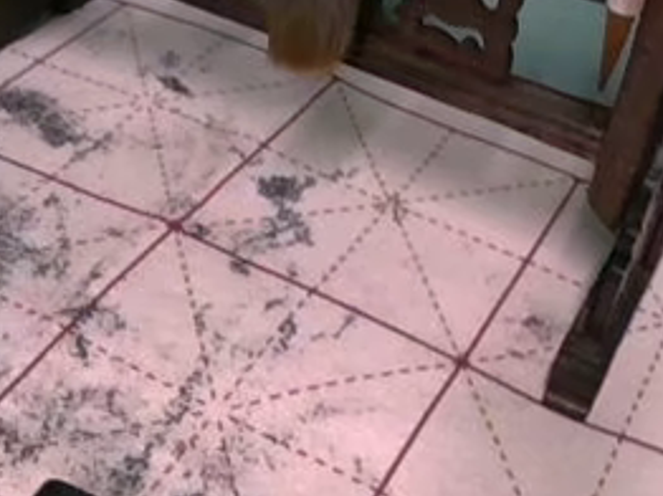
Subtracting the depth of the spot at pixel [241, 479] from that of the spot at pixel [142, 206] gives 7.1 centimeters.
